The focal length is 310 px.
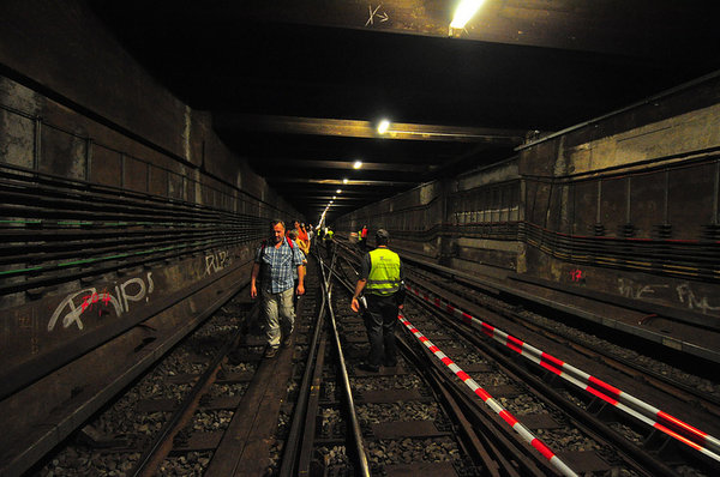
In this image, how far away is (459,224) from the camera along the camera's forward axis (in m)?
16.6

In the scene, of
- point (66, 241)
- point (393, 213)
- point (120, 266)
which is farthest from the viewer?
point (393, 213)

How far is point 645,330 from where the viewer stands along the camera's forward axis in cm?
566

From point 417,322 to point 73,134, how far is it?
6.77 m

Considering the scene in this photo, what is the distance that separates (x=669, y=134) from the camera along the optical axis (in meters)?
6.44

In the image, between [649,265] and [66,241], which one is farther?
[649,265]

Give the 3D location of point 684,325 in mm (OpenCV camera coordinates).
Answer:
(6065, 1626, 5855)

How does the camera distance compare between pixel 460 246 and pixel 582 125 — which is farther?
pixel 460 246

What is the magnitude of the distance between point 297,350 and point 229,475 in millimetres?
2840

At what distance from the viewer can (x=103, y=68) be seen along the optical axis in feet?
14.6

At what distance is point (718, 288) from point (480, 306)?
4.65 metres

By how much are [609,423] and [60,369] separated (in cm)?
609

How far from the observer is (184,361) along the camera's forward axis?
493cm

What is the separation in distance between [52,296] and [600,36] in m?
8.90

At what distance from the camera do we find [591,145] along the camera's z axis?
27.3 feet

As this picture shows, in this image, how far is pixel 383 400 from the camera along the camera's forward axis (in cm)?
384

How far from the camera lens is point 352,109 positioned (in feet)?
28.9

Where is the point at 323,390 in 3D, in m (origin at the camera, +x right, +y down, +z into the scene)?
(-0.48, 1.98, 4.08)

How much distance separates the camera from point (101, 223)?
445 cm

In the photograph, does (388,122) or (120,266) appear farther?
(388,122)

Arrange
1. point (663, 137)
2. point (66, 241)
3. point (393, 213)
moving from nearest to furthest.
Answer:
point (66, 241), point (663, 137), point (393, 213)

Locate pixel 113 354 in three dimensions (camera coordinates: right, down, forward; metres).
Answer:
(-3.37, 1.58, 4.29)

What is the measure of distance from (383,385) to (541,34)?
20.2 ft
